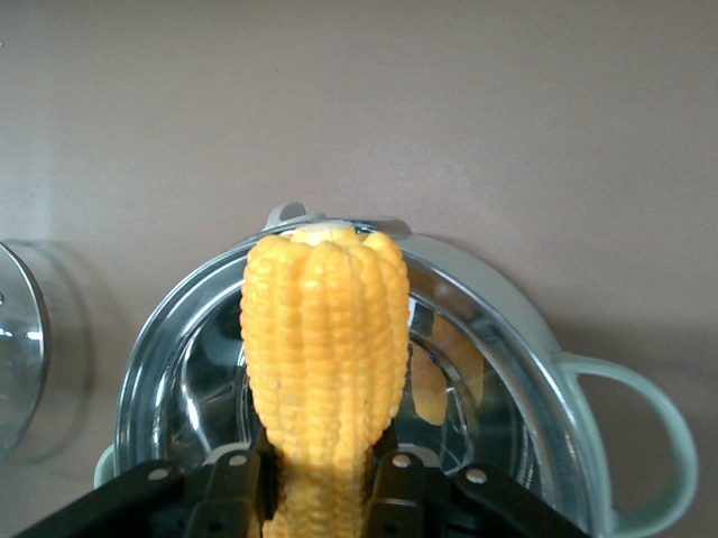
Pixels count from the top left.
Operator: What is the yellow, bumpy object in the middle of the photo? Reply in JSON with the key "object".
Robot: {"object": "corn cob"}
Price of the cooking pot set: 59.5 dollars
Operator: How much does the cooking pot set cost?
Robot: 59.5 dollars
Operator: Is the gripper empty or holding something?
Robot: The gripper is holding something between its jaws.
Operator: How far away from the viewer does pixel <579, 121> sit? Report lengths in meters.
Robot: 0.276 m
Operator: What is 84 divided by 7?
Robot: 84 divided by 7 is 12.
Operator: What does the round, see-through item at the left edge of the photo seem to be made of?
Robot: It seems to be made of clear glass.
